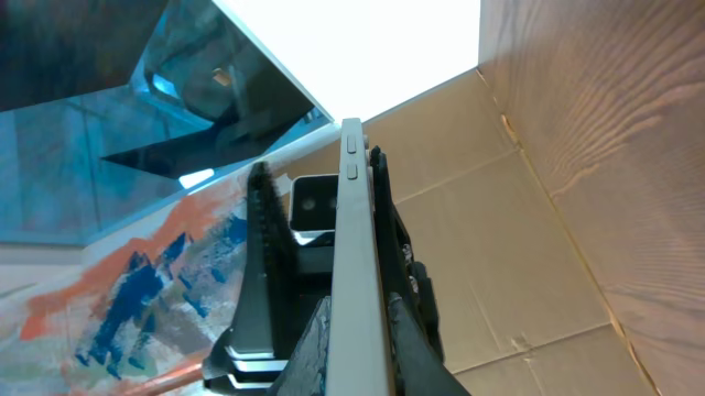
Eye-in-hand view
- farther from viewpoint point [625, 307] vs point [687, 350]: Point [625, 307].
- depth to point [700, 206]: 31.6cm.
- lens-to-point [187, 68] distance: 59.1cm.
